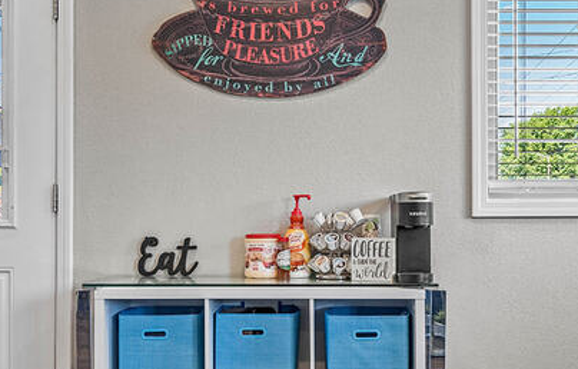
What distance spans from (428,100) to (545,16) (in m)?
0.58

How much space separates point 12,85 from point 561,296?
228cm

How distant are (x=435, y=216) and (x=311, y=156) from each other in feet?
1.75

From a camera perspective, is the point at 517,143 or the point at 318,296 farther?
the point at 517,143

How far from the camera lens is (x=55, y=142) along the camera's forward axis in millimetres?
2470

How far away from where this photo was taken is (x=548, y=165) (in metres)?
2.49

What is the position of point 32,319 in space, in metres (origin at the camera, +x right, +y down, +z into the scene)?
(-1.00, 0.53, 2.45)

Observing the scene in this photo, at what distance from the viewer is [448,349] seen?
7.95 ft

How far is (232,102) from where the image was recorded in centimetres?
247

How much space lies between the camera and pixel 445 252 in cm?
243

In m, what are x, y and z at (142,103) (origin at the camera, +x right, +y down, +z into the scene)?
(-0.57, -0.31, 2.48)

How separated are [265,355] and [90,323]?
1.94 ft

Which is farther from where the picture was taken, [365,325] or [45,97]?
[45,97]

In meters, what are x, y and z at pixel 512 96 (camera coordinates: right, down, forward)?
(0.89, -0.35, 2.50)

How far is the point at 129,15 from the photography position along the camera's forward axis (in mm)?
2481

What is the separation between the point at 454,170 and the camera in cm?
244

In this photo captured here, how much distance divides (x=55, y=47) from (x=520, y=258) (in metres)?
1.97

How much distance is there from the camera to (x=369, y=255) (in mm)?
2162

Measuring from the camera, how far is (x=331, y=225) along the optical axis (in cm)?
236

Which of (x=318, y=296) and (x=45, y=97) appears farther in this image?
(x=45, y=97)

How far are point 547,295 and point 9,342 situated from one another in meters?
2.09
